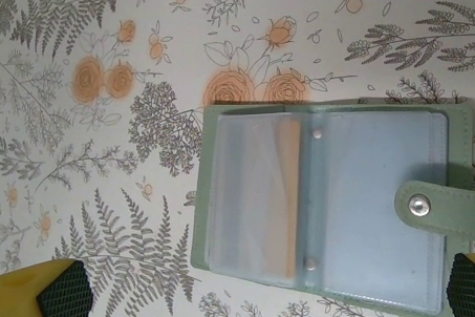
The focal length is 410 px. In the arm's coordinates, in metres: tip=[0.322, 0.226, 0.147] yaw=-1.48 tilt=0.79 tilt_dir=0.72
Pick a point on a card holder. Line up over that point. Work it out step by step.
Card holder: at (366, 214)
Spot straight below the gripper: (397, 228)
Gap right in the picture ≈ -0.015 m
Gap up in the picture ≈ 0.006 m
Picture right, in the arm's axes = (cos(yaw), sin(yaw)) = (cos(-1.48), sin(-1.48)) = (0.091, -0.996)
Picture up, in the arm's axes = (-sin(yaw), cos(yaw)) = (0.996, 0.091)
Move = gap right · picture right + gap up · picture up = -0.015 · (0.091, -0.996) + 0.006 · (0.996, 0.091) = (0.005, 0.015) m
Goal = tip + move = (0.322, 0.226) + (0.005, 0.015) = (0.327, 0.241) m
Length of the move = √(0.005² + 0.015²) = 0.016 m
Lined up already (within 0.02 m)? 0.016 < 0.02, so yes
